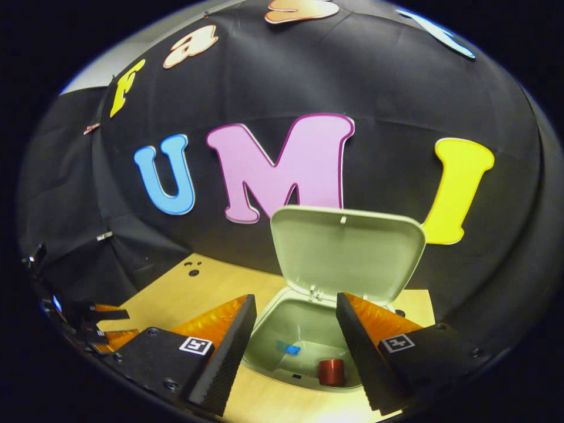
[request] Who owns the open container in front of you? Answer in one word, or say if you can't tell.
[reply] Unknown
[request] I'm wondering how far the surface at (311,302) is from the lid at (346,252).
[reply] Approximately 14.8 centimetres
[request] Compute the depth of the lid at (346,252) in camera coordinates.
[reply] Approximately 21.4 centimetres
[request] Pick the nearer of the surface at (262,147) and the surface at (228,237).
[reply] The surface at (262,147)
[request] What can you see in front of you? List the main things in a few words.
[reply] Colourful letters, black backdrop, open container, small blue object, reddish-brown object, wooden surface, gripper fingers
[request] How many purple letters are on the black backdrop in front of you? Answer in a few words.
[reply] One purple letter
